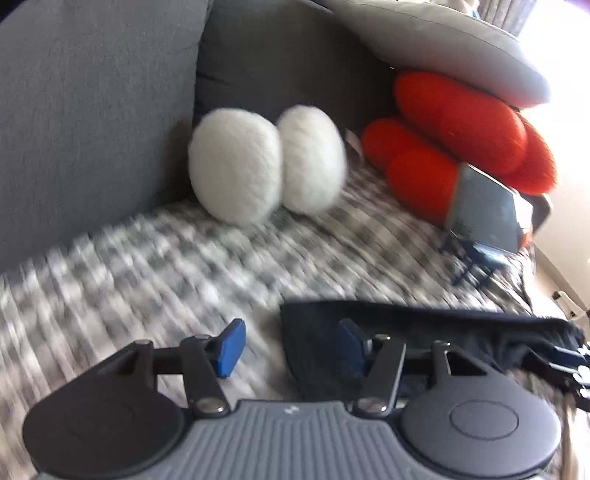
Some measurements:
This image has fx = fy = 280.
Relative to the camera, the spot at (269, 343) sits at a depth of 7.6 in.
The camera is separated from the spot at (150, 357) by 3.3 in.
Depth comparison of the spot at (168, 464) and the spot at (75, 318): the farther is the spot at (75, 318).
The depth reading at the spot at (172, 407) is 2.2 in.
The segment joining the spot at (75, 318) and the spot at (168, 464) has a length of 7.0 in.
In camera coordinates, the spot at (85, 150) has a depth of 6.2 in.
